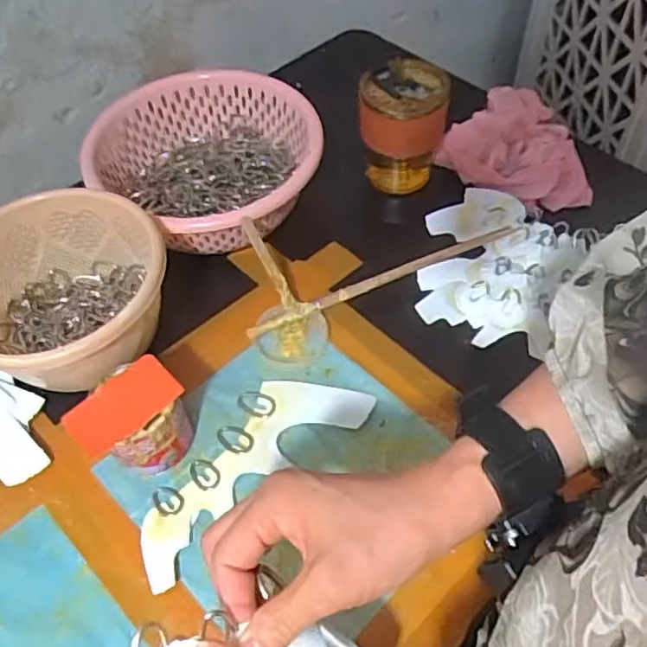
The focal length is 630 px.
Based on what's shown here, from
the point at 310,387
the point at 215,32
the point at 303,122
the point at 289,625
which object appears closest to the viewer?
the point at 289,625

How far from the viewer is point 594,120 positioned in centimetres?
87.0

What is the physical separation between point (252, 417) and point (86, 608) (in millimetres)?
182

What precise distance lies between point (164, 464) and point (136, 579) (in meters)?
0.085

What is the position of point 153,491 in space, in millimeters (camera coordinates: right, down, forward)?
(-133, 132, 493)

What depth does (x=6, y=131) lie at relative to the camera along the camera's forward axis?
59.5 centimetres

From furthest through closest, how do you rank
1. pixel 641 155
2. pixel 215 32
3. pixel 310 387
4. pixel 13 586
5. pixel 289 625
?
pixel 641 155 > pixel 215 32 > pixel 310 387 > pixel 13 586 > pixel 289 625

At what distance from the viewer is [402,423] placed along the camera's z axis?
1.694 ft

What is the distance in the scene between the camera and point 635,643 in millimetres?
204

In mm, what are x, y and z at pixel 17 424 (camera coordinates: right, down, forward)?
(-251, 83, 518)

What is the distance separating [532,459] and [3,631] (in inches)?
14.93

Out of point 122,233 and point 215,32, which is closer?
point 122,233

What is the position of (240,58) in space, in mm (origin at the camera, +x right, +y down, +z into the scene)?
(-97, -311, 740)

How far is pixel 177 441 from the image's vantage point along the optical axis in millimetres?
484

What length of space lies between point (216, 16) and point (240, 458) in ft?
1.551

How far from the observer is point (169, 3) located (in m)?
0.630

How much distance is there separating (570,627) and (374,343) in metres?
0.341

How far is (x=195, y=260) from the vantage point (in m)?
0.610

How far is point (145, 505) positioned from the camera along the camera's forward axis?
0.487 m

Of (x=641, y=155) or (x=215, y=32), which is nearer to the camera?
(x=215, y=32)

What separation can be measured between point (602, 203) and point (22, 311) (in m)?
0.574

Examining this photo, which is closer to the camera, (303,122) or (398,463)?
(398,463)

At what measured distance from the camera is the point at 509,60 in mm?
1094
